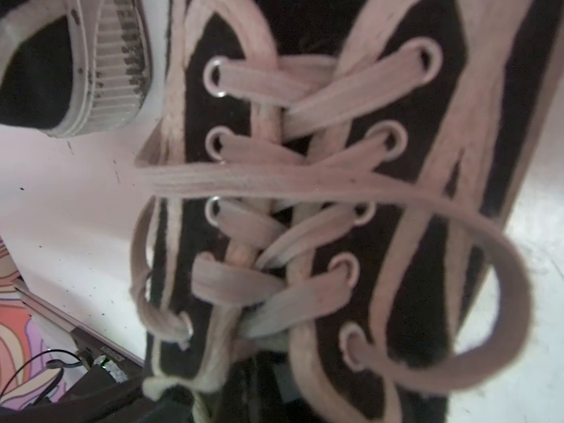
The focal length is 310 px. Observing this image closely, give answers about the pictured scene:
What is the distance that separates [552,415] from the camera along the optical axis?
0.14 metres

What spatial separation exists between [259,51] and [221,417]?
0.07 m

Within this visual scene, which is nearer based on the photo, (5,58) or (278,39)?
(278,39)

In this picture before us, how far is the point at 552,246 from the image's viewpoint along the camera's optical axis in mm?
112

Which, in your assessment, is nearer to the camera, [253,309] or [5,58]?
[253,309]

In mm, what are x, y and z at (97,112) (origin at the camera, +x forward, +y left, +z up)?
(145, 93, 46)

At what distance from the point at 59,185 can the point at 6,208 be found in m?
0.18

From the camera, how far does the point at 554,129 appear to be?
0.10 m

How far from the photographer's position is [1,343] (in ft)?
1.70

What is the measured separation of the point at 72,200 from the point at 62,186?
0.01 meters

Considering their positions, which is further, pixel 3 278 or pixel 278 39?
pixel 3 278

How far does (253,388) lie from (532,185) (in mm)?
102

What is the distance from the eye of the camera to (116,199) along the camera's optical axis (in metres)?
0.23

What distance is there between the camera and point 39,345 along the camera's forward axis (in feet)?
1.87

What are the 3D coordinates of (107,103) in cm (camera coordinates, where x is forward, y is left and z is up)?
(14.6, 8.8, 5.1)

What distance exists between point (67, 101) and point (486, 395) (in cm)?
22.4

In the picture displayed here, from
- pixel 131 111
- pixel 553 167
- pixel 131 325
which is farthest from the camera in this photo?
pixel 131 325

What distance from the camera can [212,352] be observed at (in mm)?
85

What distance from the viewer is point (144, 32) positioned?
14.8cm

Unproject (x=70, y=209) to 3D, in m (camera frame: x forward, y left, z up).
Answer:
(0.277, 0.200, 0.002)

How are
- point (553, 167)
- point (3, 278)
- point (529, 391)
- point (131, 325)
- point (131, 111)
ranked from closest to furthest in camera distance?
point (553, 167)
point (529, 391)
point (131, 111)
point (131, 325)
point (3, 278)

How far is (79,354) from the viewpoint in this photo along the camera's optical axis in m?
0.40

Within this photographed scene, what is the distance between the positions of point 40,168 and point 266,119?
11.98 inches
